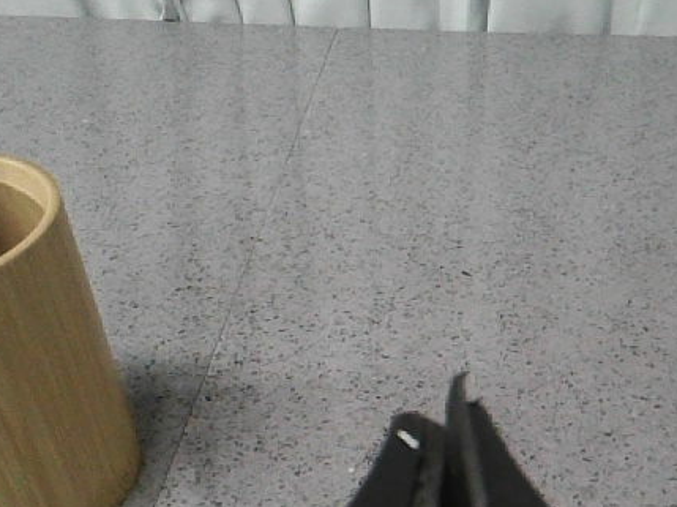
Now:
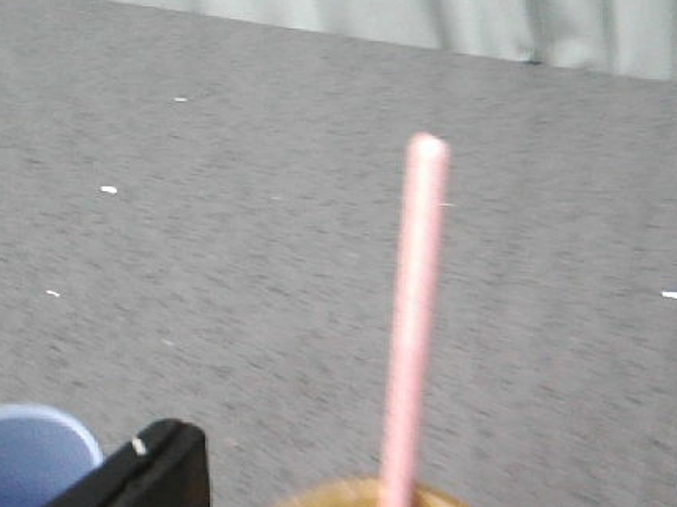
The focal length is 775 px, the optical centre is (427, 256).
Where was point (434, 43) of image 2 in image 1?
[76, 13]
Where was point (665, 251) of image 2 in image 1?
[277, 129]
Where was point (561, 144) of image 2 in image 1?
[194, 72]
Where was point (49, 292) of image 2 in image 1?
out of view
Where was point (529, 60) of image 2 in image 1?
[164, 18]
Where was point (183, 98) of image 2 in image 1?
out of view
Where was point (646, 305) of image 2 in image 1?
[260, 162]
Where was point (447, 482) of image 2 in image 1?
hidden
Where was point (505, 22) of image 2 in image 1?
out of view
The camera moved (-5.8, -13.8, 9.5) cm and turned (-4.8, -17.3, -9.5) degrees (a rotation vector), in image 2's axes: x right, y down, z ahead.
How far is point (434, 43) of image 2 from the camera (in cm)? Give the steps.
Same point in image 1: (76, 13)
Lens distortion: small
With the camera's turn undone = (76, 13) rotated by (4.8, 17.3, 9.5) degrees = (370, -73)
Disparity in y = -73 - 43 = -116 px
Pixels from centre = -73 - 256 = -329 px
Depth = (focal length · move down - pixels from centre · move ahead) / disparity = (775 · (-13.8) - (-329) · 9.5) / (-116) = (-10695 - (-3125.5)) / (-116) = -7569.5 / (-116) = 65.3 cm
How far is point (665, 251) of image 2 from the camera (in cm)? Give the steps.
Same point in image 1: (277, 129)
Lens distortion: small
With the camera's turn undone = (277, 129) rotated by (4.8, 17.3, 9.5) degrees = (540, 59)
Disparity in y = 59 - 251 = -192 px
Pixels from centre = 59 - 256 = -197 px
Depth = (focal length · move down - pixels from centre · move ahead) / disparity = (775 · (-13.8) - (-197) · 9.5) / (-192) = (-10695 - (-1871.5)) / (-192) = -8823.5 / (-192) = 46.0 cm
